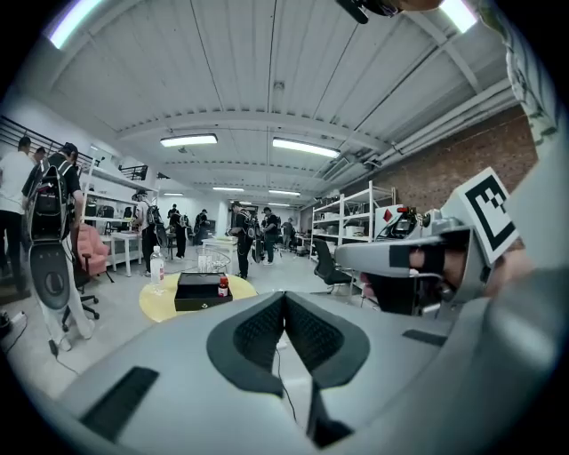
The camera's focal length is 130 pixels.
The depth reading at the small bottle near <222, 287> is 0.57 m.
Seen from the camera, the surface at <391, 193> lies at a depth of 2.15 m.
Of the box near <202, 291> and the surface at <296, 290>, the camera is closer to the box near <202, 291>.
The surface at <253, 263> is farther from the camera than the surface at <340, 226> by 0.84 m.
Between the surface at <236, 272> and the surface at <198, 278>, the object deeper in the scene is the surface at <236, 272>.
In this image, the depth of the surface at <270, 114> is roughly 1.76 m.
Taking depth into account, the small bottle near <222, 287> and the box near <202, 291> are 0.11 m apart.
